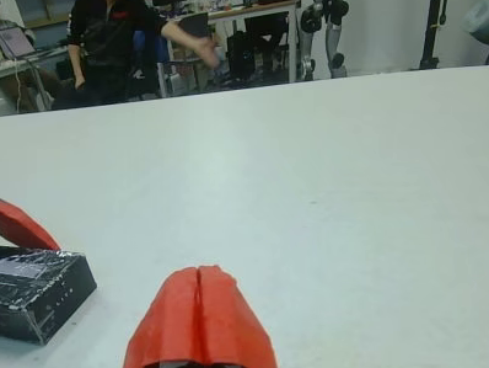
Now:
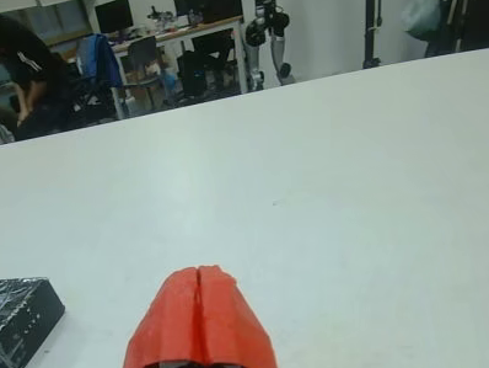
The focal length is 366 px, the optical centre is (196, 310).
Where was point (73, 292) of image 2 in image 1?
[103, 269]
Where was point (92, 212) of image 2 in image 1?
[128, 191]
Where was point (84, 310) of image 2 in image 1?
[113, 288]
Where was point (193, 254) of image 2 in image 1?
[221, 245]
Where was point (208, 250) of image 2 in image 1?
[237, 243]
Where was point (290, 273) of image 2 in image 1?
[317, 276]
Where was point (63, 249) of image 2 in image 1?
[97, 225]
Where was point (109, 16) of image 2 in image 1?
out of view
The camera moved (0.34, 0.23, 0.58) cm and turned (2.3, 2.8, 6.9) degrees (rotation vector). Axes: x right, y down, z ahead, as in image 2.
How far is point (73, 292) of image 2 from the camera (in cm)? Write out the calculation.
In image 1: (103, 269)
Lens distortion: small
Corrected for the turn = (103, 269) rotated by (-2.3, -2.8, -6.9) degrees = (81, 296)
Parallax in x = 81 - 73 = 8 px, too small to triangulate
Depth by eye ~ 25.2 cm
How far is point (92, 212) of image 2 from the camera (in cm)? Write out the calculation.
In image 1: (128, 191)
Lens distortion: small
Corrected for the turn = (128, 191) rotated by (-2.3, -2.8, -6.9) degrees = (97, 216)
Parallax in x = 97 - 92 = 5 px, too small to triangulate
Depth by eye ~ 37.1 cm
